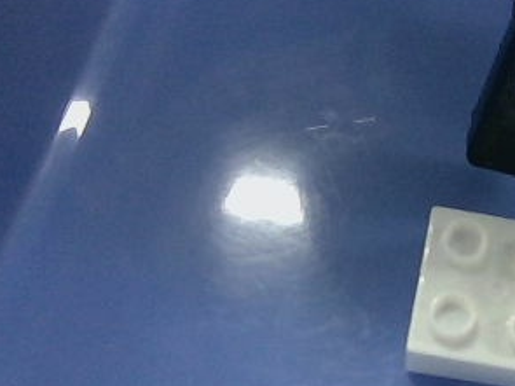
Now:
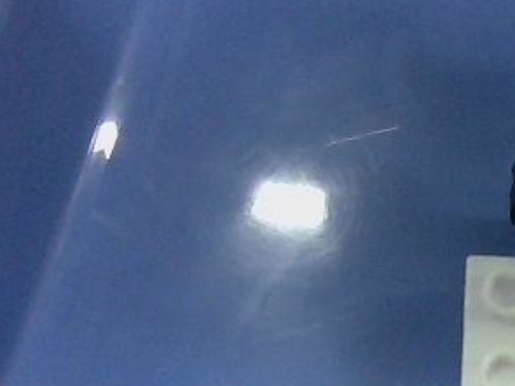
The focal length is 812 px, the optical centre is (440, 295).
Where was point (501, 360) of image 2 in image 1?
[451, 303]
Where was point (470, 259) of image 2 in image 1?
[434, 209]
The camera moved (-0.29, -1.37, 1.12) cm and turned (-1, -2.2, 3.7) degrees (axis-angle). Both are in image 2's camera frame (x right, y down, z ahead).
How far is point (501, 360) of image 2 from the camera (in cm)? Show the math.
Match in image 1: (451, 303)
Lens distortion: small
With the camera's turn undone = (451, 303) rotated by (1, 2.2, -3.7) degrees = (482, 287)
Shift in y = 287 - 360 = -73 px
Pixels from centre = 287 - 295 = -8 px
Depth = (focal length * move down - pixels from centre * move ahead) / shift = (812 * (-1.37) - (-8) * 1.12) / (-73) = (-1112.44 - (-8.96)) / (-73) = -1103.48 / (-73) = 15.1 cm
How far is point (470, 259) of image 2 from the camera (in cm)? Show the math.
Match in image 1: (434, 209)
Lens distortion: small
With the camera's turn undone = (434, 209) rotated by (1, 2.2, -3.7) degrees = (459, 194)
Shift in y = 194 - 259 = -65 px
Pixels from centre = 194 - 295 = -101 px
Depth = (focal length * move down - pixels from centre * move ahead) / shift = (812 * (-1.37) - (-101) * 1.12) / (-65) = (-1112.44 - (-113.12)) / (-65) = -999.32 / (-65) = 15.4 cm
